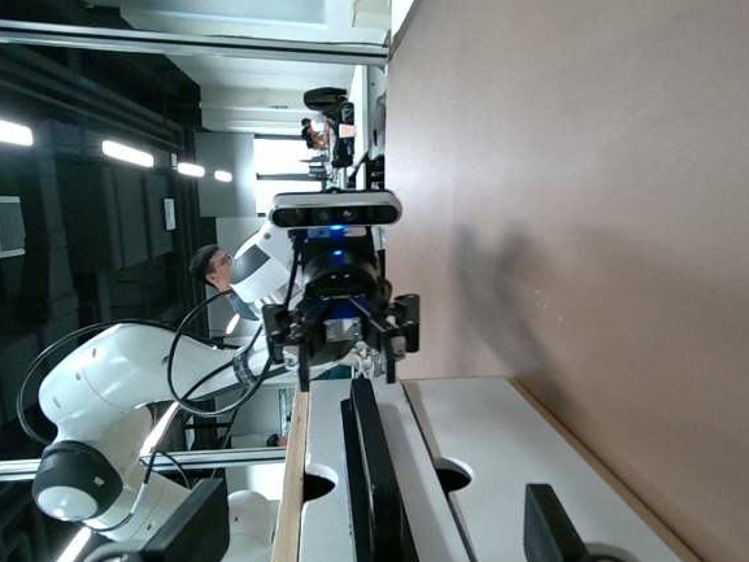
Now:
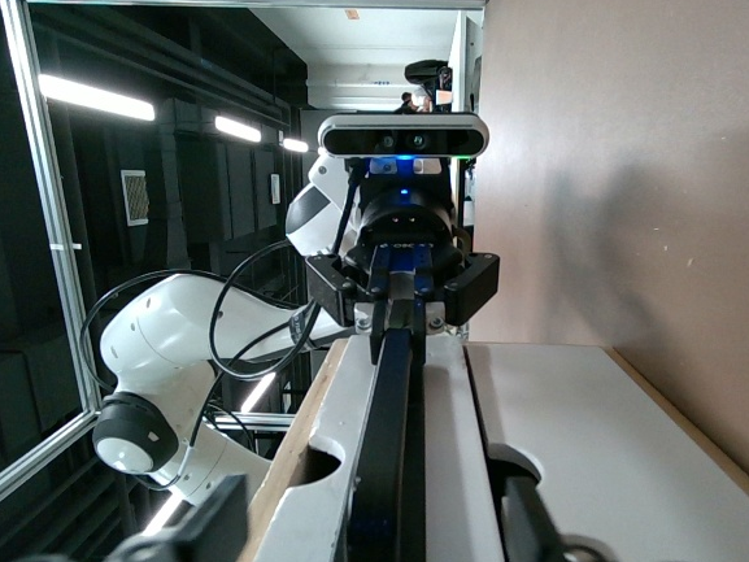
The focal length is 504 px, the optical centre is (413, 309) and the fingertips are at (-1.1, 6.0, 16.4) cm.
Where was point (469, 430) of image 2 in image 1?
[420, 449]
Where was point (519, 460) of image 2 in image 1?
[454, 467]
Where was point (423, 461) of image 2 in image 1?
[393, 473]
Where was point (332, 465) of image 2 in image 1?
[326, 484]
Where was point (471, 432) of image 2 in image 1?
[422, 451]
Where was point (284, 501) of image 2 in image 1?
[306, 510]
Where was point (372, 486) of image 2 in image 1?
[383, 490]
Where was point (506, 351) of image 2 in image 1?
[432, 385]
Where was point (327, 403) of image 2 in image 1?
[311, 439]
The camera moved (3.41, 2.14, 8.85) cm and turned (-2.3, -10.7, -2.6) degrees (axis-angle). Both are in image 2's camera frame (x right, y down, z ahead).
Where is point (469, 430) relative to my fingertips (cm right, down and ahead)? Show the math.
In image 1: (420, 449)
Lens distortion: small
Corrected for the turn = (420, 449) rotated by (2.3, 10.7, 2.6) degrees = (509, 432)
Shift in x = 509 − 469 = 40 px
Pixels from centre = 509 − 413 = 96 px
Depth = (focal length × move right − pixels from centre × move ahead) / shift = (504 × 3.41 − 96 × 8.85) / 40 = (1718.64 − 849.6) / 40 = 869.04 / 40 = 21.7 cm
Right of the camera = (x − centre x) × depth / focal length = (469 − 413) × 21.7 / 504 = 2.4 cm
Down from the camera = (y − centre y) × depth / focal length = (430 − 309) × 21.7 / 504 = 5.2 cm
Offset = (right, down, depth) − fingertips = (2.4, 5.2, 21.7) − (-1.1, 6.0, 16.4) = (3.5, -0.8, 5.3) cm
Is that point where the fingertips would close? no
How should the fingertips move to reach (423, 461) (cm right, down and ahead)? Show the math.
In image 1: (393, 473)
Lens distortion: small
Corrected for the turn = (393, 473) rotated by (2.3, 10.7, 2.6) degrees = (480, 453)
Shift in x = 480 − 423 = 57 px
Pixels from centre = 480 − 413 = 67 px
Depth = (focal length × move right − pixels from centre × move ahead) / shift = (504 × 3.41 − 67 × 8.85) / 57 = (1718.64 − 592.95) / 57 = 1125.69 / 57 = 19.7 cm
Right of the camera = (x − centre x) × depth / focal length = (423 − 413) × 19.7 / 504 = 0.4 cm
Down from the camera = (y − centre y) × depth / focal length = (461 − 309) × 19.7 / 504 = 5.9 cm
Offset = (right, down, depth) − fingertips = (0.4, 5.9, 19.7) − (-1.1, 6.0, 16.4) = (1.5, -0.1, 3.3) cm
Is that point where the fingertips would close? no
